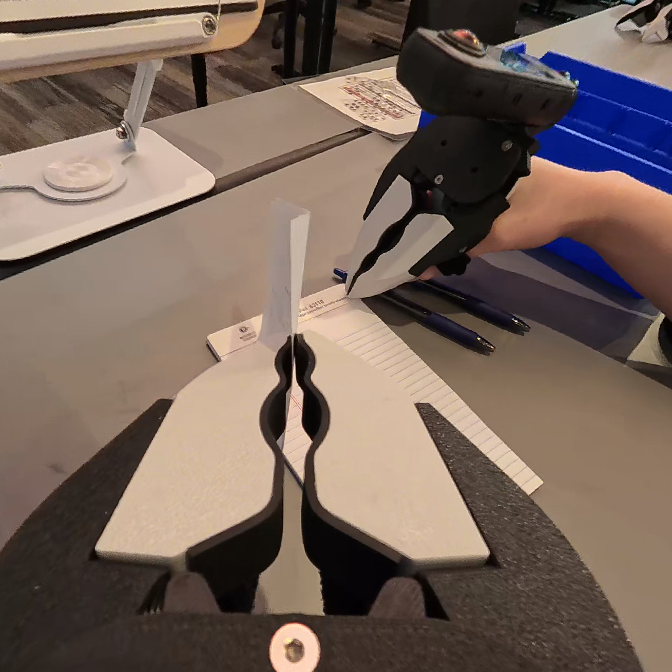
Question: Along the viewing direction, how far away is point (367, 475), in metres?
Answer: ~0.077 metres

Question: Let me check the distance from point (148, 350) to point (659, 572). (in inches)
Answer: ~13.3 inches

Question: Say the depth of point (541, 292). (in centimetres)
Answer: ~39.3 centimetres

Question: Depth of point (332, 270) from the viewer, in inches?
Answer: ~14.5 inches

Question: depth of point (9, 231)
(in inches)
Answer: ~13.1 inches

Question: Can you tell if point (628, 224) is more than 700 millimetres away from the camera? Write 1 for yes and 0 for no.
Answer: 0

